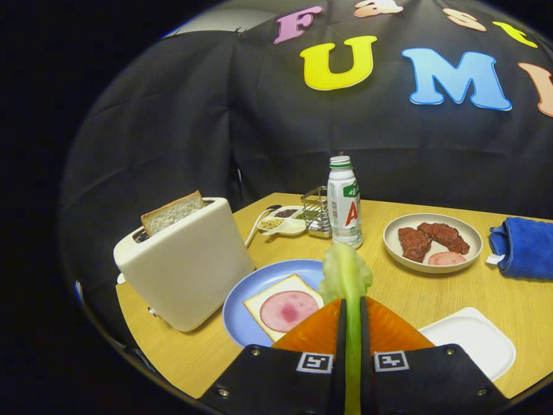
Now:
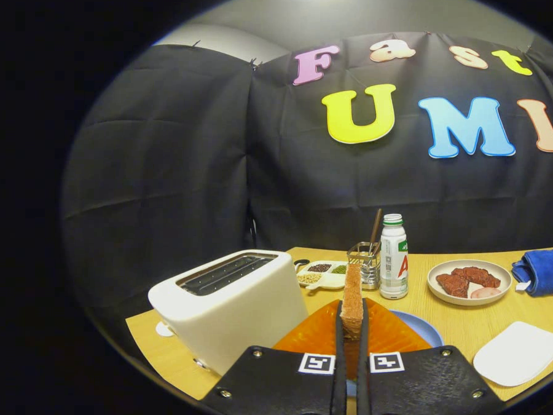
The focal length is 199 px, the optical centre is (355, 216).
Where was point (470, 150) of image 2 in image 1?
[457, 99]
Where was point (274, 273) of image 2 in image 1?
[201, 217]
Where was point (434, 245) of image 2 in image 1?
[410, 194]
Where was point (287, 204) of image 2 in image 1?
[265, 153]
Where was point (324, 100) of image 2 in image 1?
[302, 53]
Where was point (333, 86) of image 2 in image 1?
[313, 41]
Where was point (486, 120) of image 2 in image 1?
[479, 73]
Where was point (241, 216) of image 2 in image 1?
[224, 167]
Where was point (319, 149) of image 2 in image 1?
[296, 98]
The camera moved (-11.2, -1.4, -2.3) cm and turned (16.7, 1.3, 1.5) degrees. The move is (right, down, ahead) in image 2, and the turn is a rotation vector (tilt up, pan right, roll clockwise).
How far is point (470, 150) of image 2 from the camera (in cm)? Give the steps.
Same point in image 1: (457, 99)
Lens distortion: too large to triangulate
Depth ≈ 60.5 cm
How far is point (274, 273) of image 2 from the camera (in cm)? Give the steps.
Same point in image 1: (201, 217)
Lens distortion: too large to triangulate
Depth ≈ 22.5 cm
